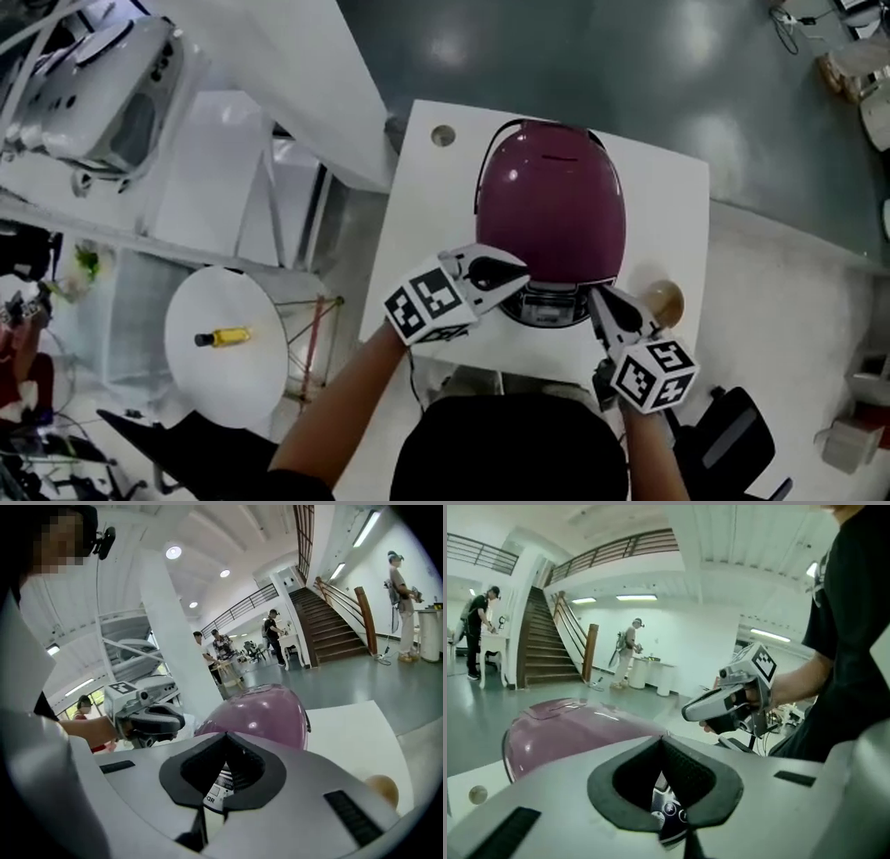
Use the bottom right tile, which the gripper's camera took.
(1) How far is the spot at pixel (726, 669) away from the staircase at (544, 642)? Roughly is fine. Tell me briefly.
Solution: Around 3.6 meters.
(2) How far is the spot at pixel (676, 680) away from the spot at pixel (733, 621)? Roughly is fine. Tell me briefly.
Solution: Around 2.1 meters.
(3) How far is the spot at pixel (611, 641) away from the spot at pixel (595, 690)? Roughly is fine. Tell me briefly.
Solution: Around 2.1 meters.
(4) How far is the spot at pixel (635, 683) away from the spot at pixel (661, 708)? Roughly is fine. Tell me briefly.
Solution: Around 1.1 meters.
(5) Depth to the staircase at (544, 642), please. Roughly is fine. Tell me briefly.
Solution: Somewhere near 2.1 meters.
(6) Is the spot at pixel (635, 683) less than 5 meters from the camera? Write 1 for yes and 0 for no.
Solution: 1
(7) The spot at pixel (661, 708) or the spot at pixel (676, 680), which one's closer? Tell me briefly.
Solution: The spot at pixel (661, 708) sits closer.
